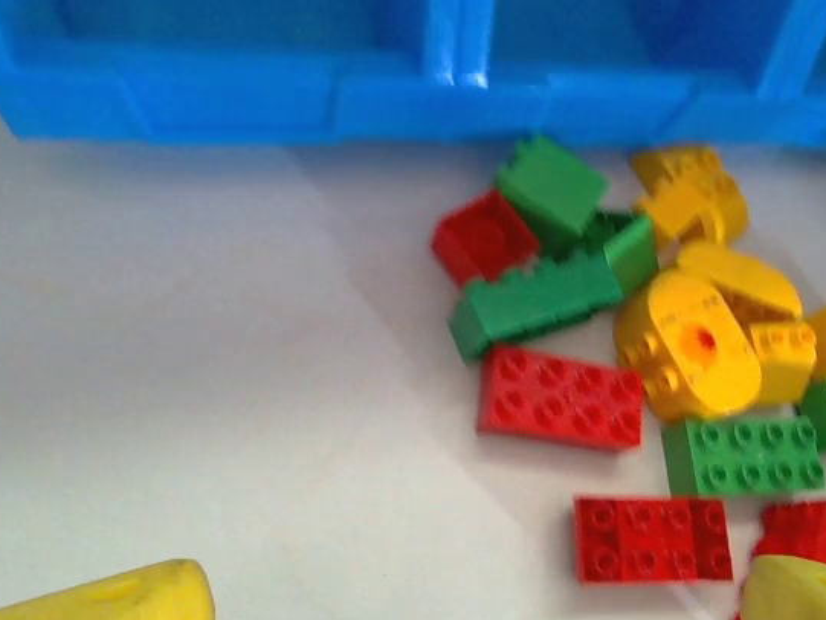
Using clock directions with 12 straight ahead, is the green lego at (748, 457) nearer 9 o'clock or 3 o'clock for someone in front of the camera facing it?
9 o'clock

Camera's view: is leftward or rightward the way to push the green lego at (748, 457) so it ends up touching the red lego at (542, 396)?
leftward

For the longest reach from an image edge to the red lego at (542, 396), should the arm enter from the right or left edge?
left

